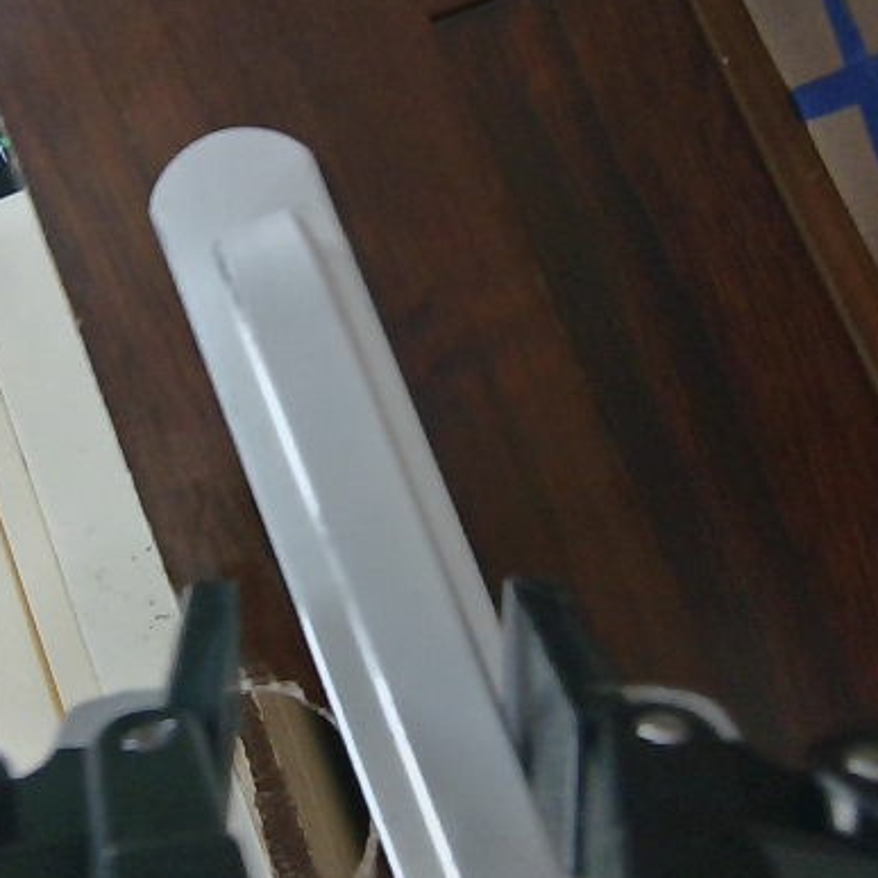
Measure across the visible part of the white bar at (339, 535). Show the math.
Physical span ≈ 2.7 cm
Edges: (279, 558), (445, 496)
Span in the image = sqrt((445 - 279)^2 + (558 - 496)^2) = 177 px
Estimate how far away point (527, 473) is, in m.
0.184
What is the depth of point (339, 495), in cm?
14.5
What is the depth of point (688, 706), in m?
0.110
